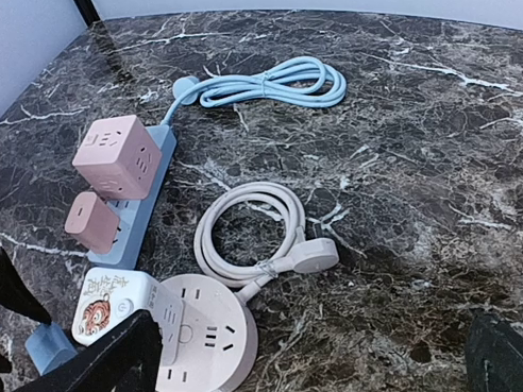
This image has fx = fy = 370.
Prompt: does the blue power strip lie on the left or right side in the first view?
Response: Left

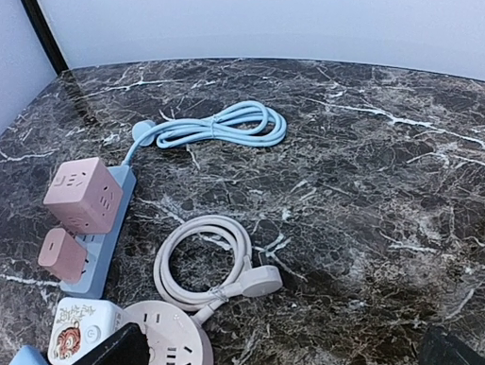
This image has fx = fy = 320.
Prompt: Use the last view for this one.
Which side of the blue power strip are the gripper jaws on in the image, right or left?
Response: Right

